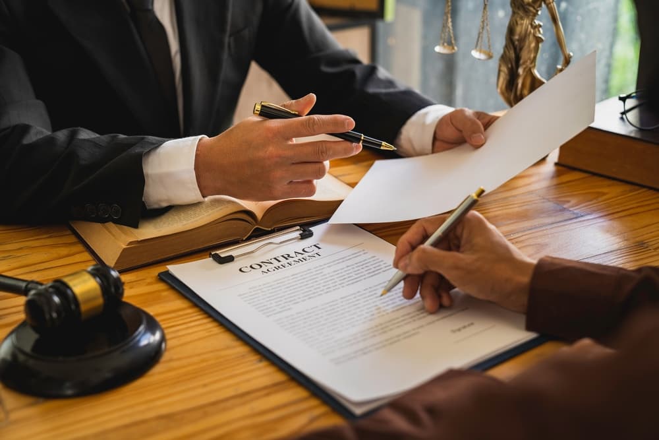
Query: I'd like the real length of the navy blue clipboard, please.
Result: 31.7 centimeters
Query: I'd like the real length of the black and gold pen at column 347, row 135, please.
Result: 15.2 centimeters
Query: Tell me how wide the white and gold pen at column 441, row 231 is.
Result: 0.9 centimeters
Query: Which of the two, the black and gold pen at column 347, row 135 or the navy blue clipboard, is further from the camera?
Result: The black and gold pen
